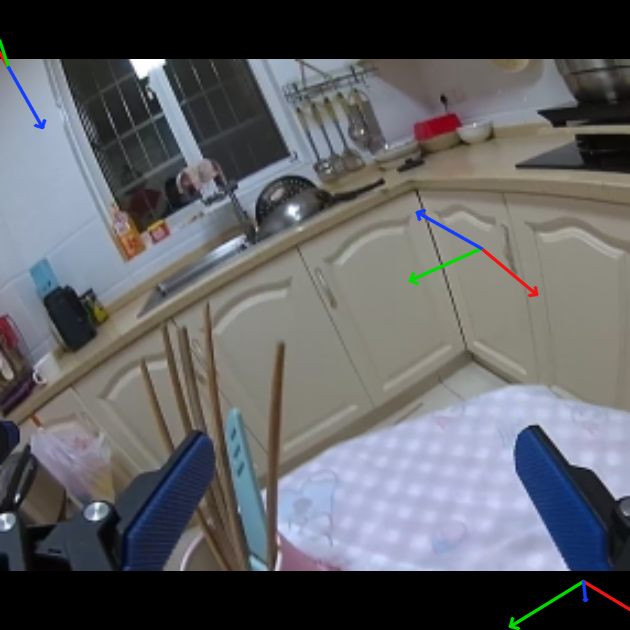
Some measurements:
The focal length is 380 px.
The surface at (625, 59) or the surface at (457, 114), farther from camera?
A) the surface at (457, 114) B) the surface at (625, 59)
A) the surface at (457, 114)
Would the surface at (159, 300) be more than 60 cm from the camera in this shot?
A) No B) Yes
B) Yes
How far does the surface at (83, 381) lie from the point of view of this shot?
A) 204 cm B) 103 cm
B) 103 cm
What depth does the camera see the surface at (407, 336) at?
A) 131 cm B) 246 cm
A) 131 cm
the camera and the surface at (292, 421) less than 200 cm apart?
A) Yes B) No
A) Yes
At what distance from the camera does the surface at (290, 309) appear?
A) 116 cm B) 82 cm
A) 116 cm
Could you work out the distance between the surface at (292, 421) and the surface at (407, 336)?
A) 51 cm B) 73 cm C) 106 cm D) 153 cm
A) 51 cm
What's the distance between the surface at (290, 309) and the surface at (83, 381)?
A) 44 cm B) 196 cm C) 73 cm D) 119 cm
C) 73 cm
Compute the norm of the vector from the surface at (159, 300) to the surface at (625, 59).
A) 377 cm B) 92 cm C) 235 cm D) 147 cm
D) 147 cm
